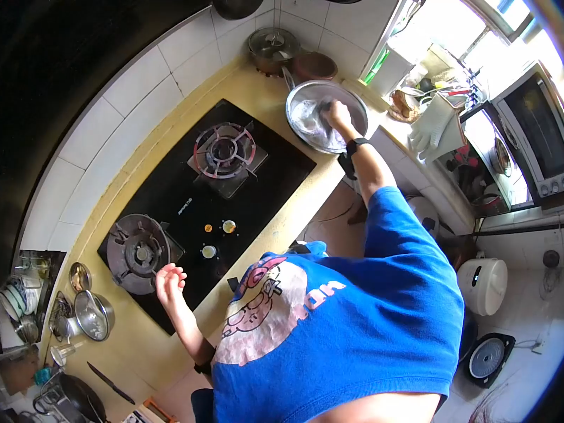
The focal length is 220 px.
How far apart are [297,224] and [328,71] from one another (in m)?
0.559

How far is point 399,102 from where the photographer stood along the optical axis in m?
0.837

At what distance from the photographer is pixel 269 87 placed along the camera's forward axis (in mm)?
752

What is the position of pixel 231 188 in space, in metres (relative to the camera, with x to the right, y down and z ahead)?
(-0.159, -0.072, 0.668)

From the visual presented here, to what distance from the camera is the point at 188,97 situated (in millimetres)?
647

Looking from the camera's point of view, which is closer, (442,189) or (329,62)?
(329,62)

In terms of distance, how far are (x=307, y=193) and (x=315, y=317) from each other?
1.566ft

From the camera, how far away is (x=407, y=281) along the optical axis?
19.4cm

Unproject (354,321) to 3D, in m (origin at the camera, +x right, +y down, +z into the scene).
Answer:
(0.078, 0.115, 0.197)

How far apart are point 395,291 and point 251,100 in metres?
0.771

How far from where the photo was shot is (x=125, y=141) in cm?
53.4

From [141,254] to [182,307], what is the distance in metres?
0.317

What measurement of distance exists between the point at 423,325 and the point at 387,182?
0.267 meters

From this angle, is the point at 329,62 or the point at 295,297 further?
the point at 329,62

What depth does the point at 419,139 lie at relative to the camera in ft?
2.491

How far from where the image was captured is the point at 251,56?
720 mm

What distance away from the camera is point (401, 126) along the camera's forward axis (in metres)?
0.853

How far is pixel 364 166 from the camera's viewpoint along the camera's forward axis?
0.400 metres

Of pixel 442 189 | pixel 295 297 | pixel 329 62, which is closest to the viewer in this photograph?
pixel 295 297

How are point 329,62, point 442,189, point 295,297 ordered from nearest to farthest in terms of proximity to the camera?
point 295,297
point 329,62
point 442,189

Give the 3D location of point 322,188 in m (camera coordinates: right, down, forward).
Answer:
(0.129, -0.072, 0.676)

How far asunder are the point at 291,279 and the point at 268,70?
79.5 cm
